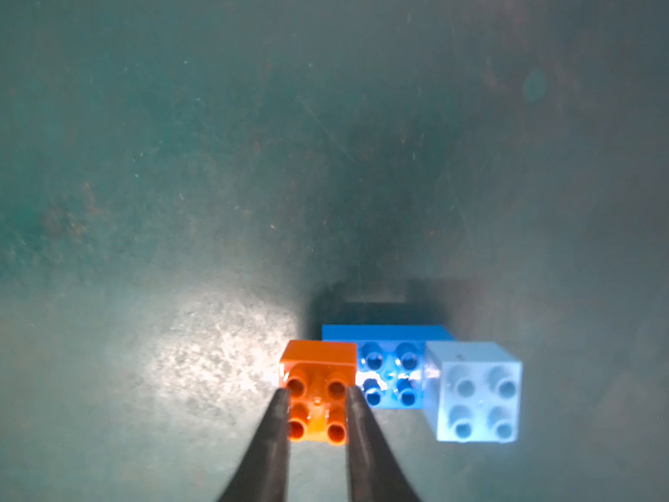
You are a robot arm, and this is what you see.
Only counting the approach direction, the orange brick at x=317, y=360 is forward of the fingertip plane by 1.9cm.
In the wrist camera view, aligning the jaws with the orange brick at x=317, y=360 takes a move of 0.4cm to the right and 0.1cm up.
